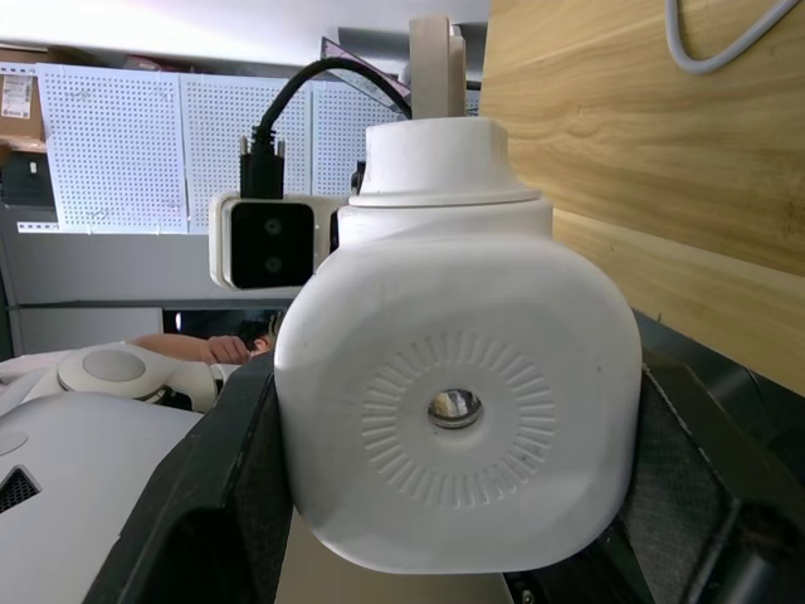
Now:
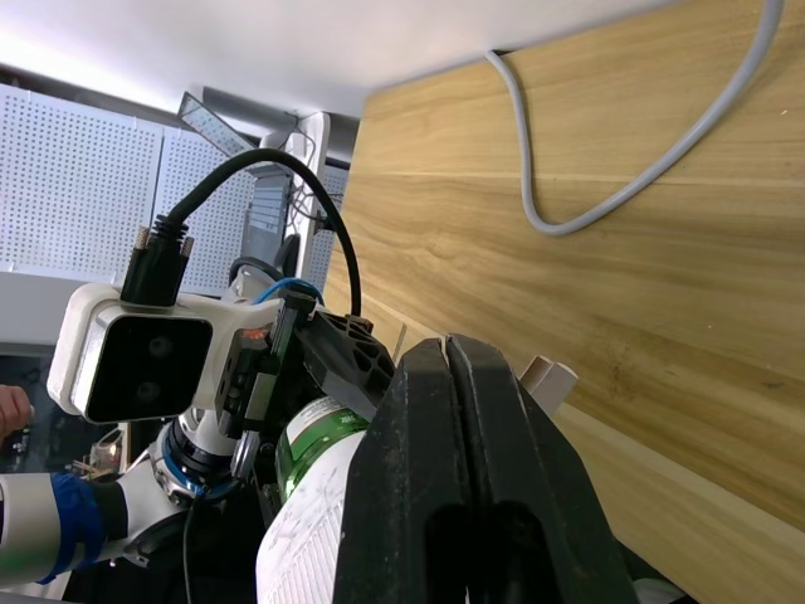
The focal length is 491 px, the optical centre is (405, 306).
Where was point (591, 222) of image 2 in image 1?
[754, 40]
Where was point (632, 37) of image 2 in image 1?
out of view
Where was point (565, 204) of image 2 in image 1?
[720, 31]
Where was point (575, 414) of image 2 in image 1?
[740, 266]
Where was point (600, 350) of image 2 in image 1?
[769, 188]
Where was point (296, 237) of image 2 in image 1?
hidden
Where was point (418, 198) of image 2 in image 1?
[553, 81]
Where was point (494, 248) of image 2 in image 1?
[639, 109]
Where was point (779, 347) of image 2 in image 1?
out of view
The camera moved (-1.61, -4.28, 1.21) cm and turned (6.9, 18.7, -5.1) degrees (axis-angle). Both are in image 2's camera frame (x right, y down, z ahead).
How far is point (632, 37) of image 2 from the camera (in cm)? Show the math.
In image 1: out of view, so can't triangulate
Depth by eye ~ 31.0 cm
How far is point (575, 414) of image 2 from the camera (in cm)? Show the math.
In image 1: (740, 266)
Lens distortion: small
With the camera's turn undone = (740, 266) rotated by (-6.9, -18.7, 5.1) degrees = (542, 346)
Shift in y = 346 - 414 = -68 px
Pixels from centre = 346 - 306 = 40 px
Depth = (focal length * move down - pixels from centre * move ahead) / shift = (491 * (-4.28) - 40 * 1.21) / (-68) = (-2101.48 - 48.4) / (-68) = -2149.88 / (-68) = 31.6 cm
